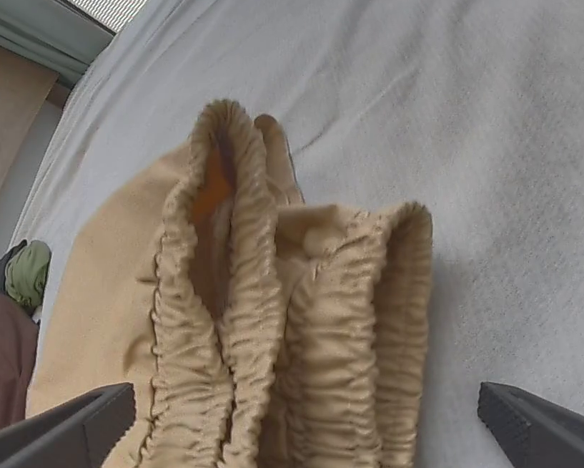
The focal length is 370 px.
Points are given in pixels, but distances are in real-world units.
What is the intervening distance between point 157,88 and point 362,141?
335mm

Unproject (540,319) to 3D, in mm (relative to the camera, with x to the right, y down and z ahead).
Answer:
(65, 24, 86)

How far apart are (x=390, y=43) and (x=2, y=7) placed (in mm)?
1375

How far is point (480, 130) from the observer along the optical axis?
0.11m

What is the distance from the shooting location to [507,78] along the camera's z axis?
11.2 centimetres

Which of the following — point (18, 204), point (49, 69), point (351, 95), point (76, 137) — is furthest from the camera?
point (49, 69)

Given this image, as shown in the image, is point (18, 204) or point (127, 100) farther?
point (18, 204)

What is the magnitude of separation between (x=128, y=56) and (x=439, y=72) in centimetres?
71.3

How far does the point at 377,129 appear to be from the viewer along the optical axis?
14.8cm

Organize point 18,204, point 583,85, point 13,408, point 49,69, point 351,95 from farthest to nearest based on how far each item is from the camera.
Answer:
1. point 49,69
2. point 18,204
3. point 13,408
4. point 351,95
5. point 583,85

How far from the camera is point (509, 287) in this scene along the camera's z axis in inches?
3.71

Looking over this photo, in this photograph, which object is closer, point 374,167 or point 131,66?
point 374,167

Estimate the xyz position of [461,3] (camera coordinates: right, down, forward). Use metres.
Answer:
(0.076, -0.102, 0.137)

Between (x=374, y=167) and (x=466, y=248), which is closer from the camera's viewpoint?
(x=466, y=248)

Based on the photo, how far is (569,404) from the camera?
7.3 centimetres

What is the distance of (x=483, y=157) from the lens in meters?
0.11

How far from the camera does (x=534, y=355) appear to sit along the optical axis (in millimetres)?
84

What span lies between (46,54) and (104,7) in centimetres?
26.7

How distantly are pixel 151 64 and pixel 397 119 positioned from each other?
0.46 meters

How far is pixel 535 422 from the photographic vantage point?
0.06 m

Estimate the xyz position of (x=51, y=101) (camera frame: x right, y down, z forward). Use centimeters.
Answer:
(-88.1, -46.3, 115.8)

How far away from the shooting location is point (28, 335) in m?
0.42

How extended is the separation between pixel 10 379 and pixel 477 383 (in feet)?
1.75
